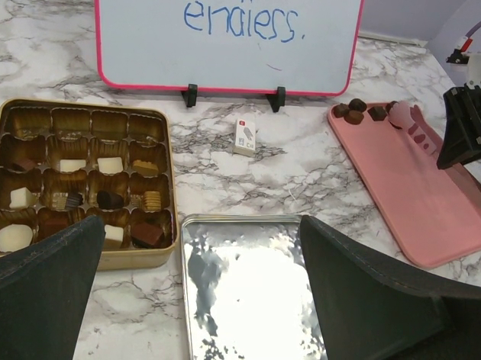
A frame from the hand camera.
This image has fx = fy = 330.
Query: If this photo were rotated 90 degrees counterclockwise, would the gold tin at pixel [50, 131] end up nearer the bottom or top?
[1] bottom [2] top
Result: [1]
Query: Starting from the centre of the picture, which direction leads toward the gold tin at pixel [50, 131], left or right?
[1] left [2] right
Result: [1]
